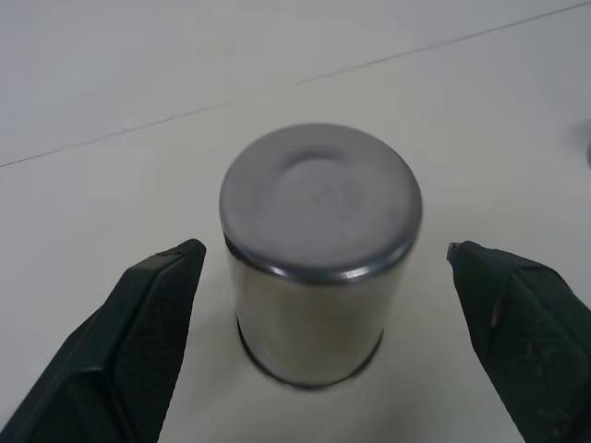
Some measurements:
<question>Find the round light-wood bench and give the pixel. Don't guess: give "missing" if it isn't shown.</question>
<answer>missing</answer>
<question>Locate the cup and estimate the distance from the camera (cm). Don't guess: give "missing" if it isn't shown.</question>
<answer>x=319, y=258, 7.5 centimetres</answer>
